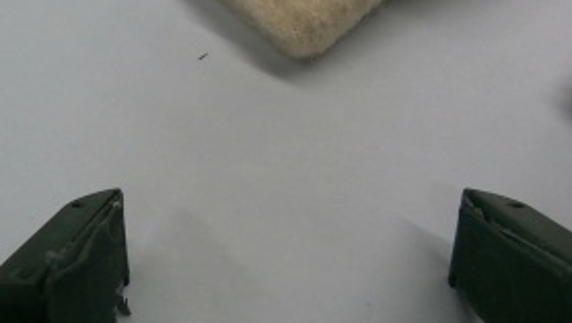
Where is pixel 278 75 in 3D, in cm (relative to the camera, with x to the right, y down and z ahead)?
(-0.2, -2.6, 13.9)

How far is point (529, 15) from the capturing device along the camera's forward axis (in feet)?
0.528

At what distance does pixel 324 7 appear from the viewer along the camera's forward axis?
0.417 ft

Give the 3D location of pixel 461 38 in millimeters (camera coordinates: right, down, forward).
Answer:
(57, -40, 153)

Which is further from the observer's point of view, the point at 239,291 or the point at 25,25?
the point at 25,25

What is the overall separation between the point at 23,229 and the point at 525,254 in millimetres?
108

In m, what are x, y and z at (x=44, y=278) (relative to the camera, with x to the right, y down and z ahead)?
(-0.033, 0.016, 0.058)

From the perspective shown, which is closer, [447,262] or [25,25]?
[447,262]

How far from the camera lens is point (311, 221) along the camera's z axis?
112 mm

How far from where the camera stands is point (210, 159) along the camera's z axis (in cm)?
12.0

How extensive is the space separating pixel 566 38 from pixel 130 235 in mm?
150

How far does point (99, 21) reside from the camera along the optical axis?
147mm

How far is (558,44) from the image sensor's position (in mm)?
154

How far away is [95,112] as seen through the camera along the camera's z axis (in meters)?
0.127

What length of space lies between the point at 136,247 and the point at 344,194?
0.178ft

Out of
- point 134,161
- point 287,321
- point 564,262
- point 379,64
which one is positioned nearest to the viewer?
point 564,262

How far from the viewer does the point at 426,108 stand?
0.135 m

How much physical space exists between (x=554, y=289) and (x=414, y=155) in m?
0.064

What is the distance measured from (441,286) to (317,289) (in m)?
0.029

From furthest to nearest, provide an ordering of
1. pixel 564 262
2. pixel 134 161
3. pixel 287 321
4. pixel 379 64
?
pixel 379 64 → pixel 134 161 → pixel 287 321 → pixel 564 262

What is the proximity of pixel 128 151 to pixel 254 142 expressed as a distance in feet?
0.113

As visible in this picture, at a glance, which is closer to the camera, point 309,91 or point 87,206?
point 87,206

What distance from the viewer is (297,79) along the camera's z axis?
0.138 meters
